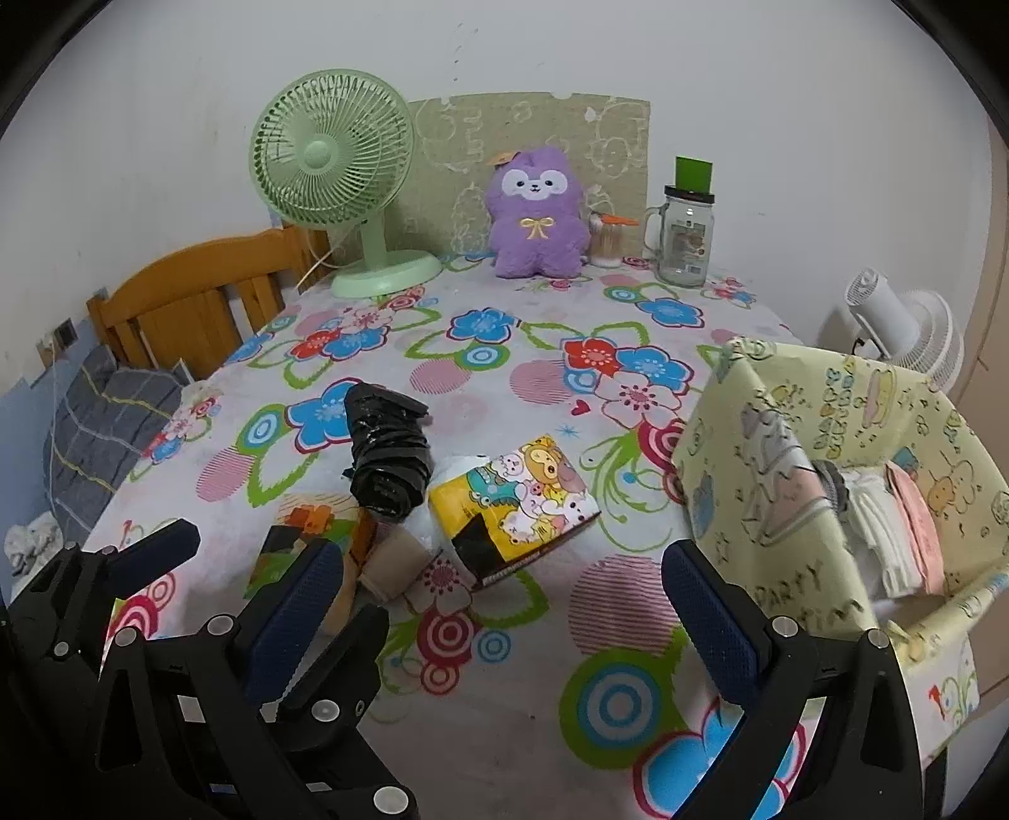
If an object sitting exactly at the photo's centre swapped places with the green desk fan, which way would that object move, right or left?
Left
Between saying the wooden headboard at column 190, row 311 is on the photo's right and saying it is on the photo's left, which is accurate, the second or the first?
The second
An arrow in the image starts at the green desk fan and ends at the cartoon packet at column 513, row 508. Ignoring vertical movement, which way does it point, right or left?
Right
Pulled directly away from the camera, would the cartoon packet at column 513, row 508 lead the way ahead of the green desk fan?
No
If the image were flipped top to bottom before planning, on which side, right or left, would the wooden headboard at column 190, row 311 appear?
Left
